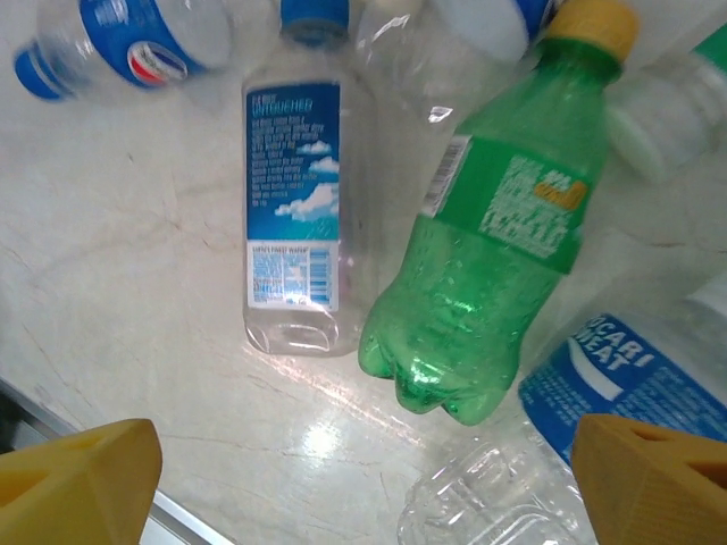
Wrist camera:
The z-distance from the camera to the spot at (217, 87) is 24.9 centimeters.
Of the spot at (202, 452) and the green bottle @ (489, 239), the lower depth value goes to the green bottle @ (489, 239).
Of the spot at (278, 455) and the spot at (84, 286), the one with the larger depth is the spot at (84, 286).
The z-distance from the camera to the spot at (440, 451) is 21.6 centimeters.
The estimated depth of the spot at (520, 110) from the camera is 15.2 centimeters.
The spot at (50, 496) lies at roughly 6.3 centimeters from the camera.
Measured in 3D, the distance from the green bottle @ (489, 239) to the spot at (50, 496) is 13.1 centimeters.
